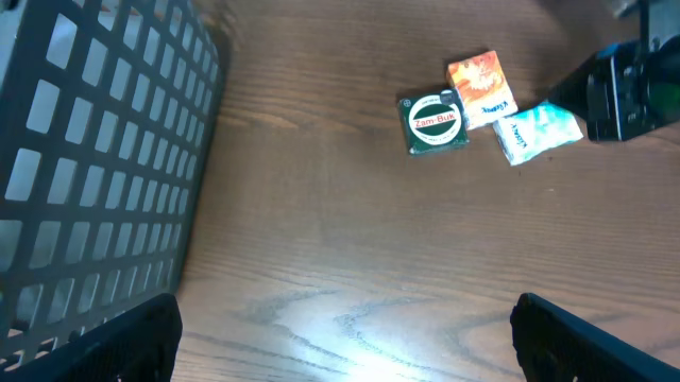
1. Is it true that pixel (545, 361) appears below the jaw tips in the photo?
Yes.
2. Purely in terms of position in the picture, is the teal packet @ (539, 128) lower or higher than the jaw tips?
Higher.
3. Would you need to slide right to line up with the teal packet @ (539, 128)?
Yes.
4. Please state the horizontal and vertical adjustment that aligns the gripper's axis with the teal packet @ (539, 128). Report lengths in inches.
8.0 right, 1.0 down
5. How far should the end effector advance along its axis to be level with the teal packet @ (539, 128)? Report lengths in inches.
10.9
